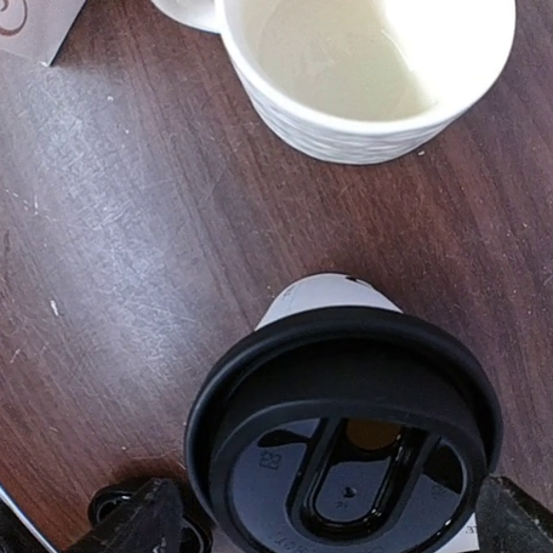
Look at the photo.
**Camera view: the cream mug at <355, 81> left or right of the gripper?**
Right

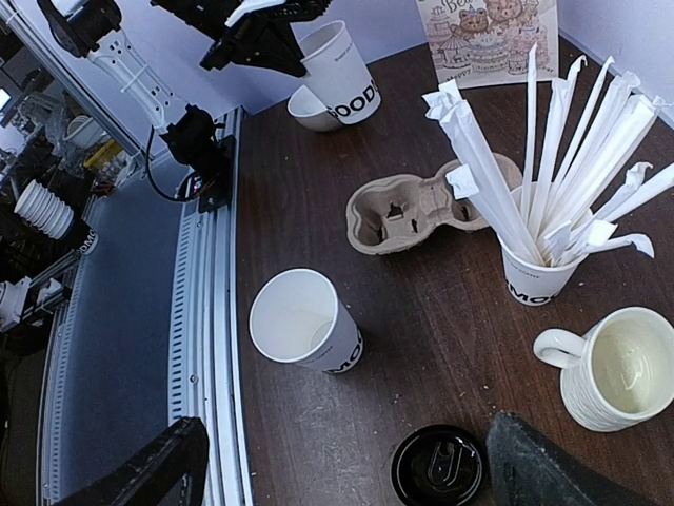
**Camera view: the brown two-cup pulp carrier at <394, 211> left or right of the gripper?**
Right

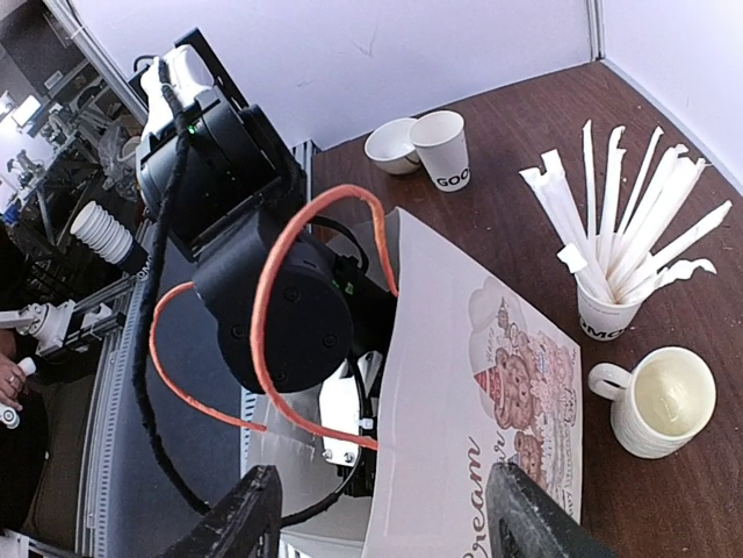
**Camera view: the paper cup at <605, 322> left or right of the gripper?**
Right

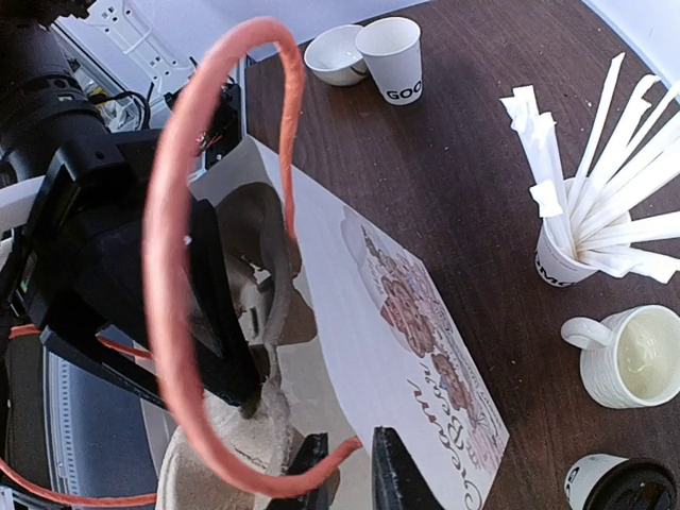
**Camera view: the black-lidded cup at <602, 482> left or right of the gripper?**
Right

